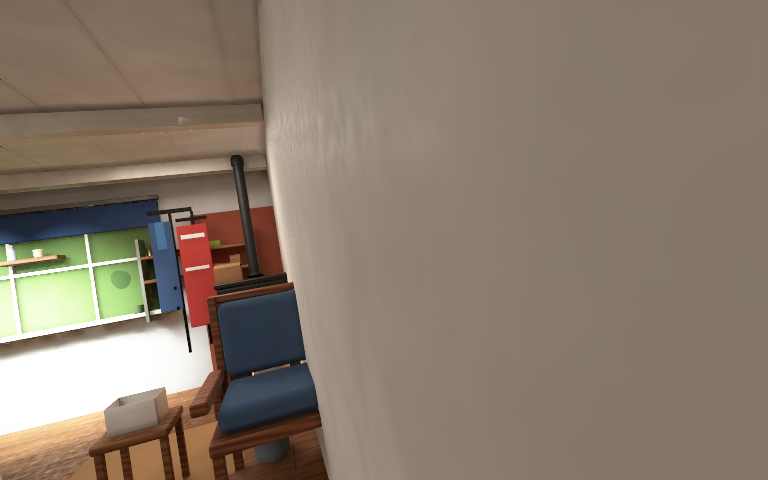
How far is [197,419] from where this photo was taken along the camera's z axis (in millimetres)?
3862

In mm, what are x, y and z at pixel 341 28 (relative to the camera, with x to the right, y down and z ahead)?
(-58, -288, 509)

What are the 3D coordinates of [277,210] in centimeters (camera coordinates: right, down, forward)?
(-112.2, -31.1, 393.2)

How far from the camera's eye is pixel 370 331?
2.037 ft

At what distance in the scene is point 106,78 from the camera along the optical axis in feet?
8.177

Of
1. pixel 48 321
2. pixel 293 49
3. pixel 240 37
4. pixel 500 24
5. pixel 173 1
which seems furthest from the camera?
pixel 48 321

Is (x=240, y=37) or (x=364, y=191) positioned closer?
(x=364, y=191)

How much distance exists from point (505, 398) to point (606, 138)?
0.183m

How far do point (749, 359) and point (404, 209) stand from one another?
29.2 centimetres

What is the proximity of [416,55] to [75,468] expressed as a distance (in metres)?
4.474

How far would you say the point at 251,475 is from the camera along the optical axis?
2635mm

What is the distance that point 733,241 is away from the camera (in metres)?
0.117

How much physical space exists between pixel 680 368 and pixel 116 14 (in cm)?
263.6

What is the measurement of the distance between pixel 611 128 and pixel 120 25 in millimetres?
2653

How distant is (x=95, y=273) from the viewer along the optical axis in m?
4.731

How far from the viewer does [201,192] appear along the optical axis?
17.030ft

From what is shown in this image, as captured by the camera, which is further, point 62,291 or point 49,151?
point 62,291

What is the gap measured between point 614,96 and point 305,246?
1421mm

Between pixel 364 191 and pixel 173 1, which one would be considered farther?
pixel 173 1

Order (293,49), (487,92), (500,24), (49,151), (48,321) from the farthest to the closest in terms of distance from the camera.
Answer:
(48,321), (49,151), (293,49), (487,92), (500,24)

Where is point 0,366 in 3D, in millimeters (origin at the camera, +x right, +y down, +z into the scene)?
(-4553, 1502, 4432)

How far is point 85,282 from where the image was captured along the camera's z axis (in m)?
4.694

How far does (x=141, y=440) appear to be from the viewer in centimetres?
235.0
